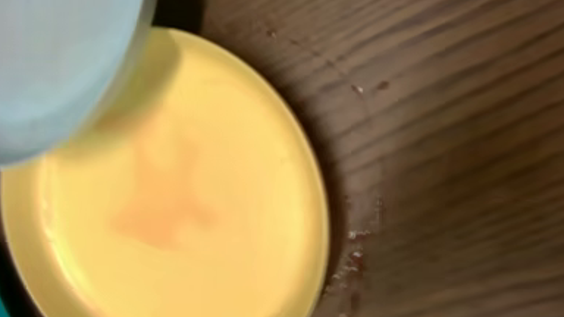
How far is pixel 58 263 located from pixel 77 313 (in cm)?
3.1

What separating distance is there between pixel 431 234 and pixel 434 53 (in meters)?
0.081

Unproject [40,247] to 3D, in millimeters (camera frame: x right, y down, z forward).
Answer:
(-138, 51, 261)

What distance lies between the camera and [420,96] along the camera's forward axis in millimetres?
217

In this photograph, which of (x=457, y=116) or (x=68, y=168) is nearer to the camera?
(x=457, y=116)

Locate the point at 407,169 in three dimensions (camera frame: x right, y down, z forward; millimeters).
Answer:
(57, 5, 223)

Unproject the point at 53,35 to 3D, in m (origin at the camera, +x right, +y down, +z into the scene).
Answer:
(-0.120, -0.064, 0.245)

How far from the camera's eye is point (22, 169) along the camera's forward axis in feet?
0.832

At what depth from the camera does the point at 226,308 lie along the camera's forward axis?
24.6 centimetres

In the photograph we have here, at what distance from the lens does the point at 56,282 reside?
0.263 meters

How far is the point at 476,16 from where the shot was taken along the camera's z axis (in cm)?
20.8

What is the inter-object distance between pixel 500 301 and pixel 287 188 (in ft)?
0.359

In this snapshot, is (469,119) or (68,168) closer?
(469,119)

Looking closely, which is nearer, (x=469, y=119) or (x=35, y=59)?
(x=469, y=119)

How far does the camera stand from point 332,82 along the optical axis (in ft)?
0.742

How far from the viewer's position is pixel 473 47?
0.687 feet

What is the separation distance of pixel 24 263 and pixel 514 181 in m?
0.255

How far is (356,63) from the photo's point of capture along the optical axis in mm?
222

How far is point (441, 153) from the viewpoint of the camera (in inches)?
8.58

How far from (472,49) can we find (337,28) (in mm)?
59

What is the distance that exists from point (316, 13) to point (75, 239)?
180 millimetres
